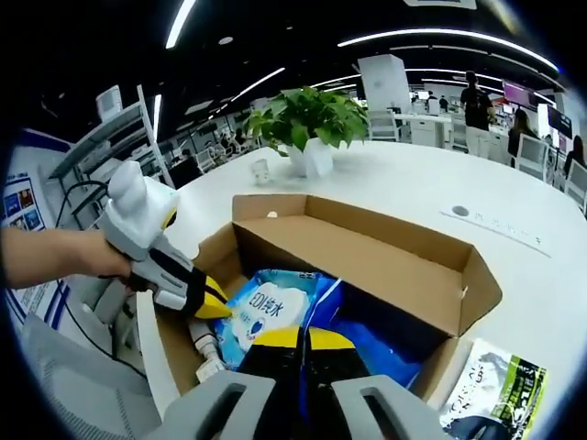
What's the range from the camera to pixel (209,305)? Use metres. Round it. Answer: 0.19
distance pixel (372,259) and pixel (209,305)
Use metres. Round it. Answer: 0.18
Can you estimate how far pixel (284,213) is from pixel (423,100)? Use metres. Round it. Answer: 5.70
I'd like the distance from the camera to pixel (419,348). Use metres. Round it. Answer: 0.10
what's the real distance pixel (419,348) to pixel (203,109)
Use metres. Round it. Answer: 6.72
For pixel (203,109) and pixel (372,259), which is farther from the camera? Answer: pixel (203,109)
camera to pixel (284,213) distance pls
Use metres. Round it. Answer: 0.34
